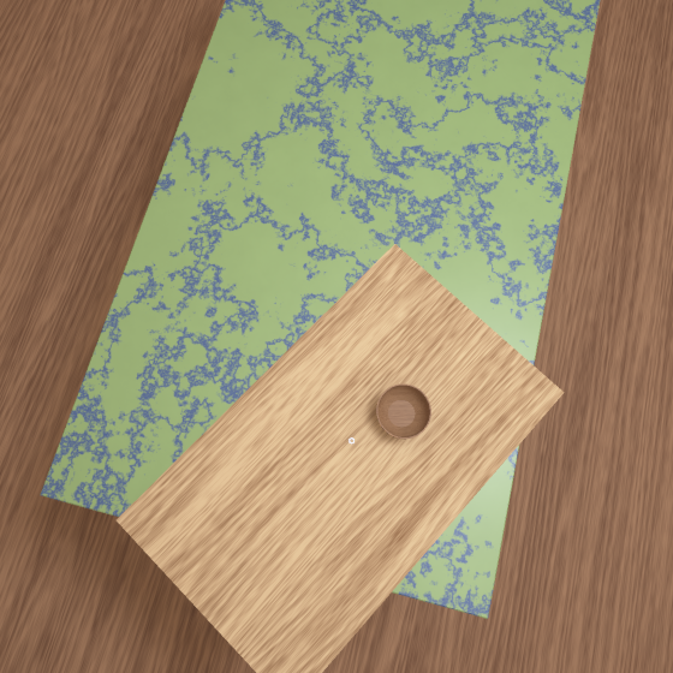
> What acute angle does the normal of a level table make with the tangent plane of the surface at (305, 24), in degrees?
90
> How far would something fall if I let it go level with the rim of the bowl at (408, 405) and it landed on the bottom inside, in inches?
1.3
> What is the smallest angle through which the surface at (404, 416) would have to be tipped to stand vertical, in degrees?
90
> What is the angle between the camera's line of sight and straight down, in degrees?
15
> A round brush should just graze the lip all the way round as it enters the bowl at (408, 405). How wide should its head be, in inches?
3.5
